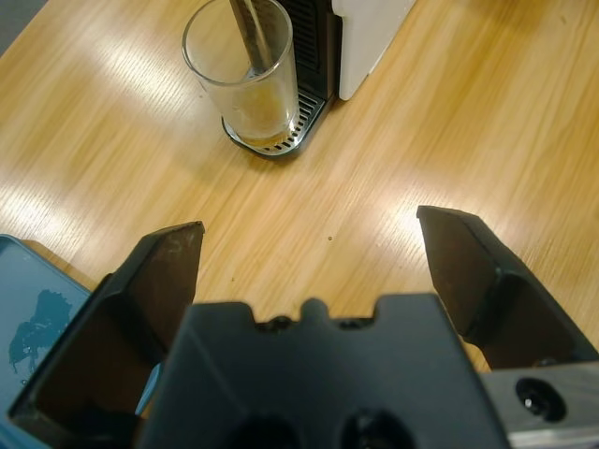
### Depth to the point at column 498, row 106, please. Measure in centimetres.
approx. 27.4 cm

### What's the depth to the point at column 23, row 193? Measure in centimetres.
approx. 28.9 cm

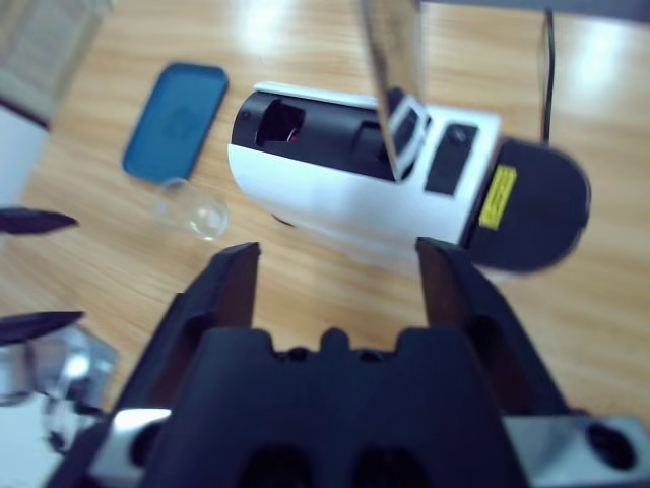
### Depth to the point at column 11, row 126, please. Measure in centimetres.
approx. 65.3 cm

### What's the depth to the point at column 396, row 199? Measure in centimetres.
approx. 19.7 cm

